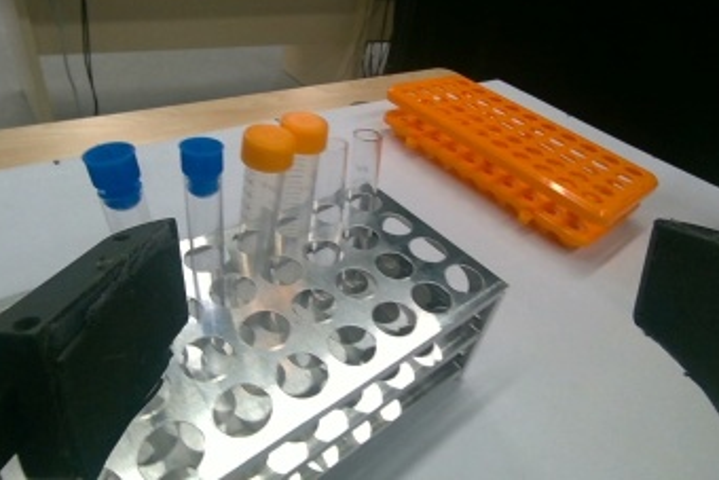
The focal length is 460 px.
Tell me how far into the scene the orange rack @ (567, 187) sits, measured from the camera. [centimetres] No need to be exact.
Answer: About 36 cm.
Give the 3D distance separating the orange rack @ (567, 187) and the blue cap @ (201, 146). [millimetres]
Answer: About 296 mm.
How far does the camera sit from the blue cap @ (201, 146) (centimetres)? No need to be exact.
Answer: About 17 cm.
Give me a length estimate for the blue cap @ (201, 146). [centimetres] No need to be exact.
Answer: About 2 cm.
